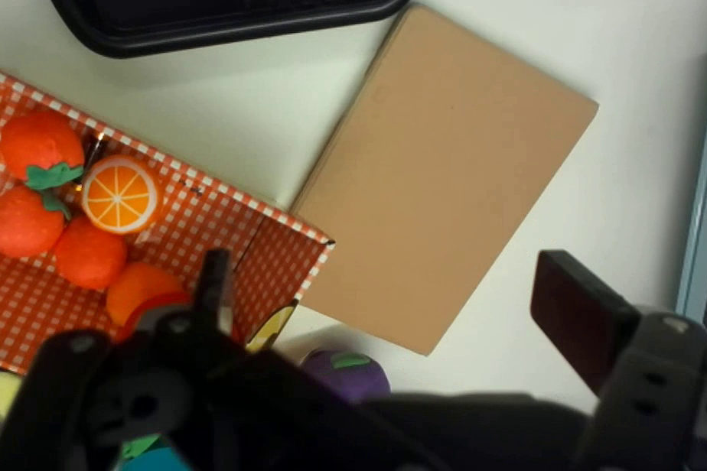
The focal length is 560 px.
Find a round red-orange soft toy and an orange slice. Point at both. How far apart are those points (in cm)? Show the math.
Round red-orange soft toy: at (90, 250), depth ~ 39.5 cm
Orange slice: at (121, 190), depth ~ 38.5 cm
Gap in the image plane ~ 4.8 cm
Depth gap = 39.5 - 38.5 = 1.0 cm
Straight-line distance = sqrt(gap in the image plane**2 + depth gap**2) = sqrt(4.8**2 + 1.0**2) = 4.9 cm
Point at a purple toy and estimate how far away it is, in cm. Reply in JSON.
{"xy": [346, 370], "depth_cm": 45.6}
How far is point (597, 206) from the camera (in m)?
0.48
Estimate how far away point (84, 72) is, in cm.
40.3
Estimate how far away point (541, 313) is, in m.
0.15
